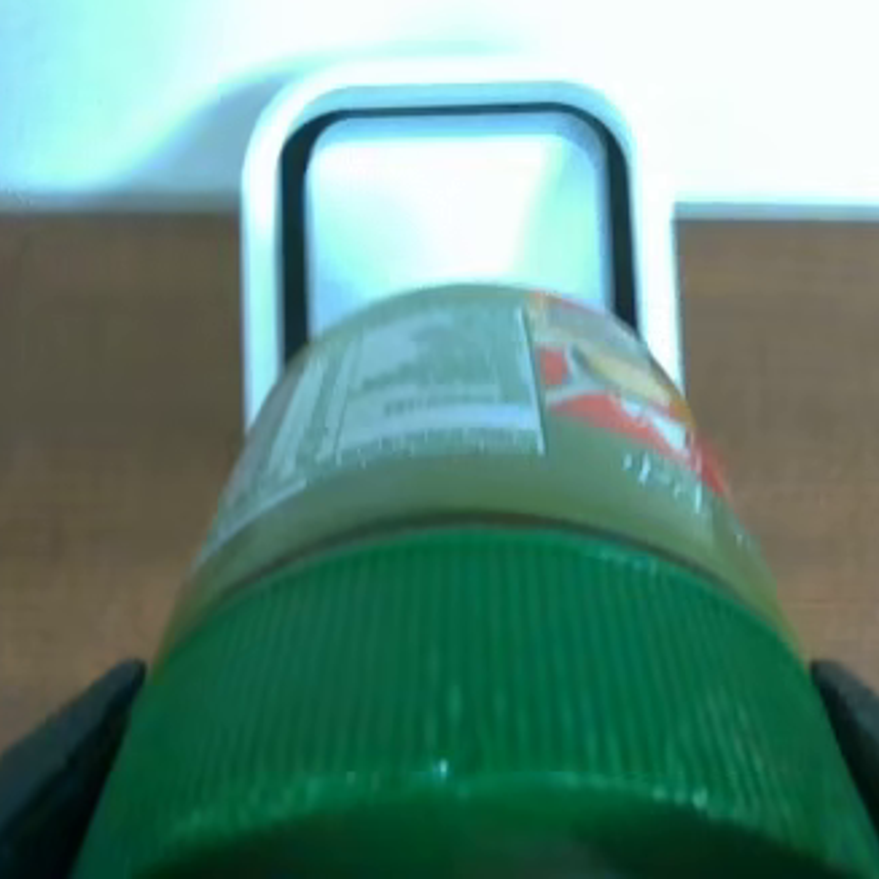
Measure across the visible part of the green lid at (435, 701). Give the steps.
True span ~ 5.8 cm
Edge pixels: (138, 701), (818, 701)
Apparent span = 818 - 138 = 680 px
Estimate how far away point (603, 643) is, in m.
0.07
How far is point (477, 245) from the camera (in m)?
0.18
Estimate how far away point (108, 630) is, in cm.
22.8
